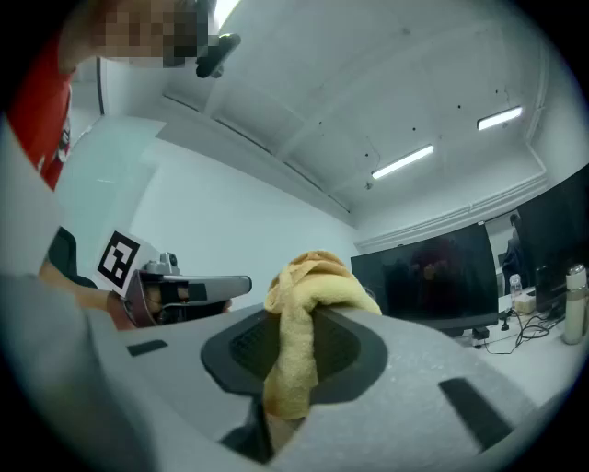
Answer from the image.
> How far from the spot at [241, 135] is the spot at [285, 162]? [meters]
Somewhere around 1.047 m.
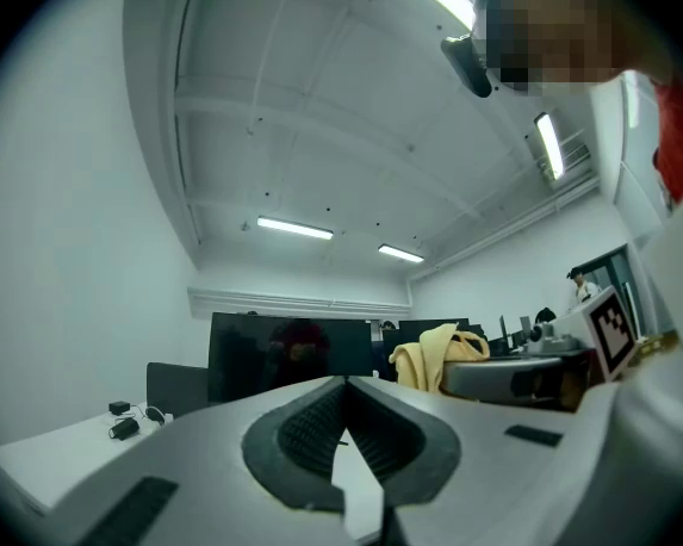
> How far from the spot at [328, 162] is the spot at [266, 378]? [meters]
Somewhere around 2.712 m.
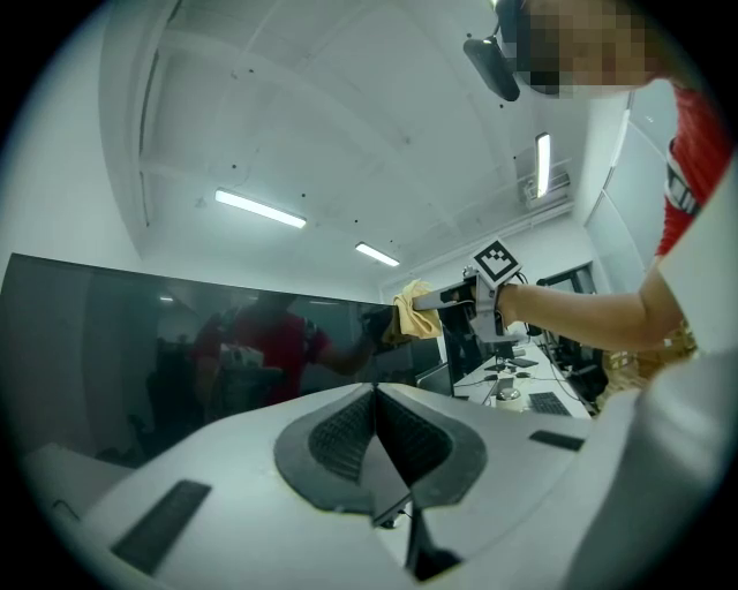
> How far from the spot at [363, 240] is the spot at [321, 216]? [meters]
Somewhere around 1.108 m.
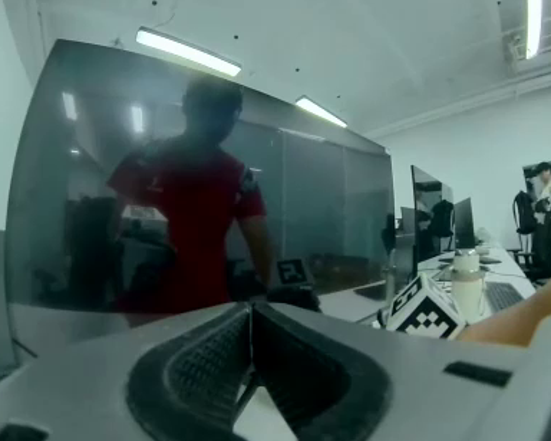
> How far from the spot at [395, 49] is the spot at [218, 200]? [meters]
Somewhere around 3.618 m.
